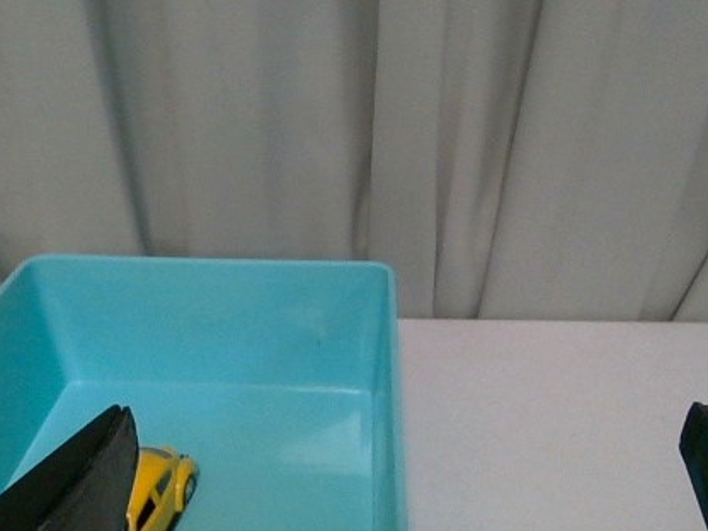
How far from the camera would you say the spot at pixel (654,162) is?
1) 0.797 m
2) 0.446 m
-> 2)
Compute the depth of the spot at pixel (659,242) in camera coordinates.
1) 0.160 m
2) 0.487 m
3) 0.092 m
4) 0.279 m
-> 2)
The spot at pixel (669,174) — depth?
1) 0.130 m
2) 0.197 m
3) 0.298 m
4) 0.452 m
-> 4)
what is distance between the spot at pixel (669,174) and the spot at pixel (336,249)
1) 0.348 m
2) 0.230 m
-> 2)
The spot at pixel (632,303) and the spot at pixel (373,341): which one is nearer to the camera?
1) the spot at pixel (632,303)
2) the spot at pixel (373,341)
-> 2)
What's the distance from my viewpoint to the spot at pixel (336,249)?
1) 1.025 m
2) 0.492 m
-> 2)
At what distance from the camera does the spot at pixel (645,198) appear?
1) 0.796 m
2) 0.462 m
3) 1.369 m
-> 2)
